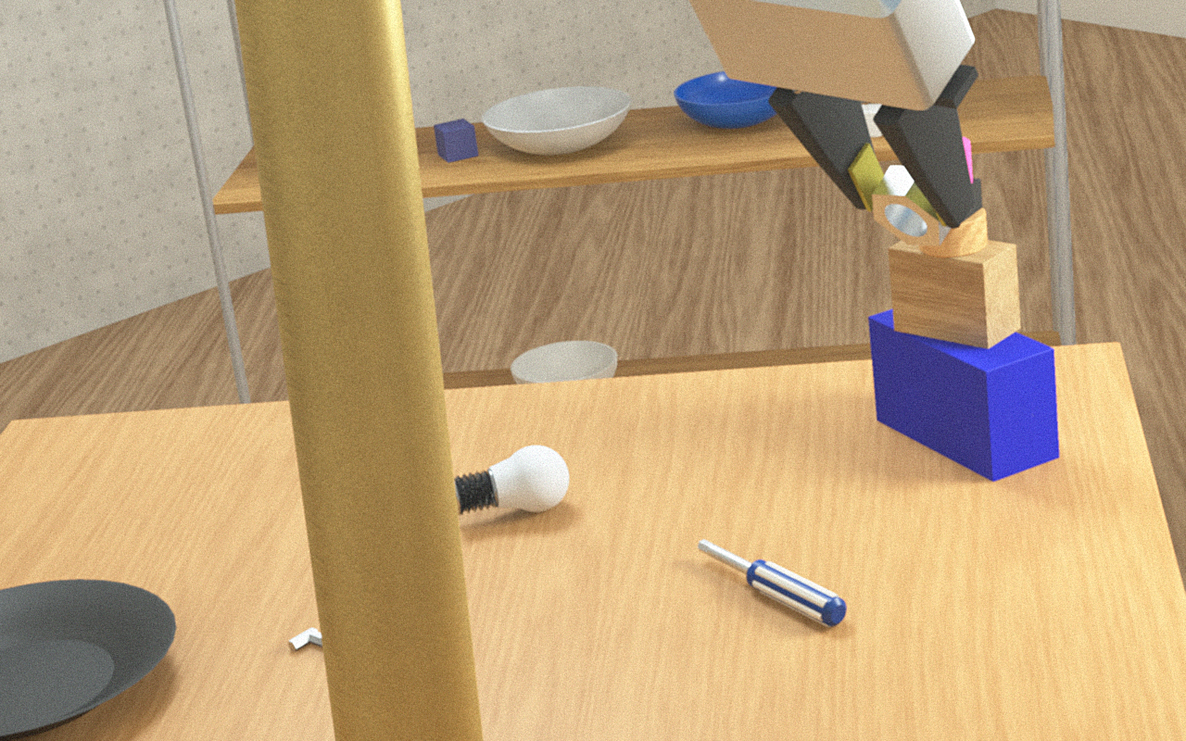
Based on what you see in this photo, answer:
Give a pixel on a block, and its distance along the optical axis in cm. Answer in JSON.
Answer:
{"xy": [968, 397], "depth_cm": 148.5}

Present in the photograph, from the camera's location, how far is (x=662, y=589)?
4.625 feet

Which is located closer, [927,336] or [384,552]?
[384,552]

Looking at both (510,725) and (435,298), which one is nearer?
(510,725)

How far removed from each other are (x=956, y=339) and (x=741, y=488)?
163 mm

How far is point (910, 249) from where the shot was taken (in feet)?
4.942

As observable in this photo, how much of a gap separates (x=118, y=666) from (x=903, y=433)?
0.522 metres

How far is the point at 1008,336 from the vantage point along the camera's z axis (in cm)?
150.5

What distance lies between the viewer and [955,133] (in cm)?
100.4

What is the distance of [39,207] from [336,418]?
3.300 m

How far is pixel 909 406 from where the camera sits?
5.085 ft

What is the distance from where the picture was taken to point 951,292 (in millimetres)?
1493

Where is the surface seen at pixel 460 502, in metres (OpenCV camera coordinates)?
(-0.082, 0.082, 1.502)

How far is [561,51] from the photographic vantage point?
180.73 inches

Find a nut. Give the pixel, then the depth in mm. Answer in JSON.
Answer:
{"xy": [906, 210], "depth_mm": 1056}

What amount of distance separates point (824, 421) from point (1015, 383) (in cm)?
16.7

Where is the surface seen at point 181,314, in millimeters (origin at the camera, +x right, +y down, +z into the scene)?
(-701, -95, 4118)

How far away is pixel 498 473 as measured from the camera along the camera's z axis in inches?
59.36
